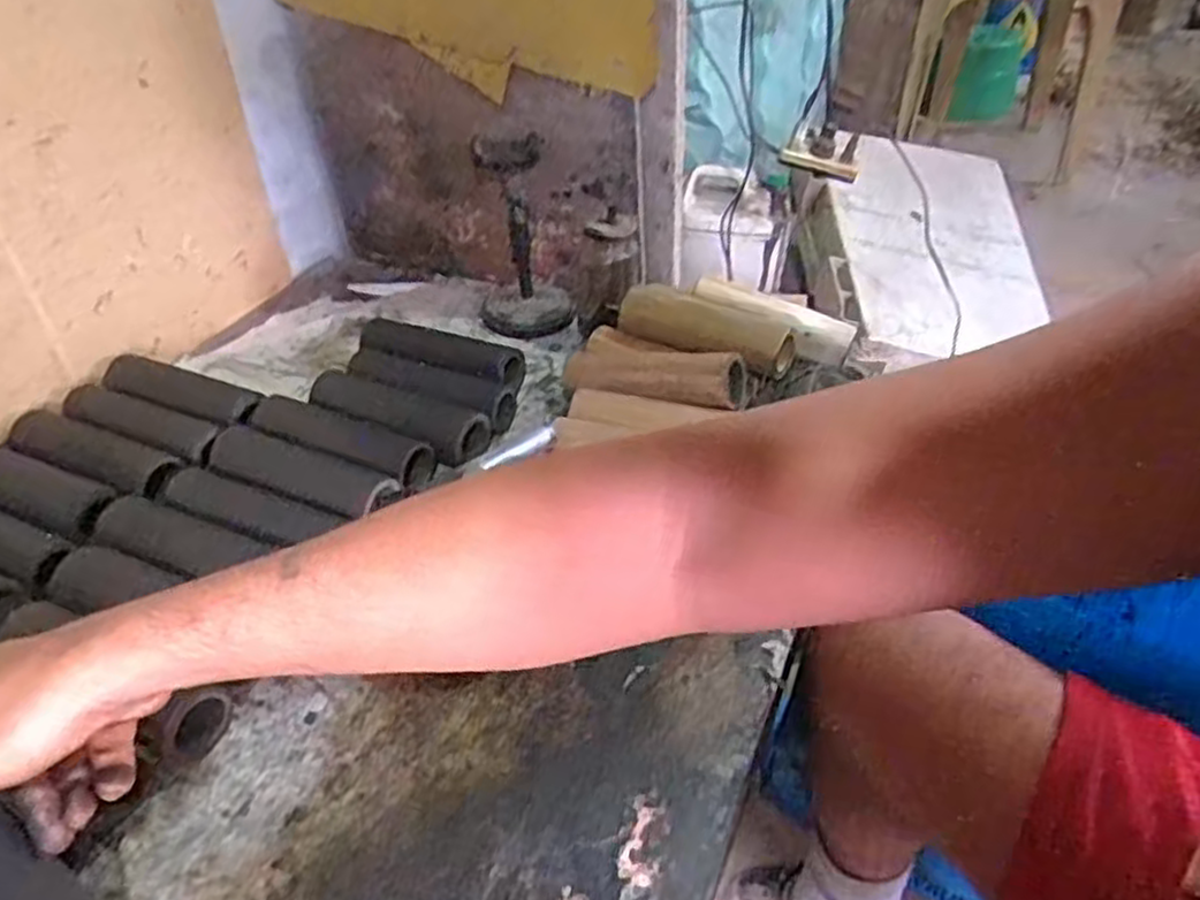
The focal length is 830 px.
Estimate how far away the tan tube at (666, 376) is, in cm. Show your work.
Edge pixels: (562, 376), (746, 384)
Actual span ≈ 17.6 cm
Apparent span = √((746 - 562)² + (384 - 376)²) = 184 px
Depth = focal length × actual span / apparent span = 830 × 17.6 / 184 = 79.4 cm
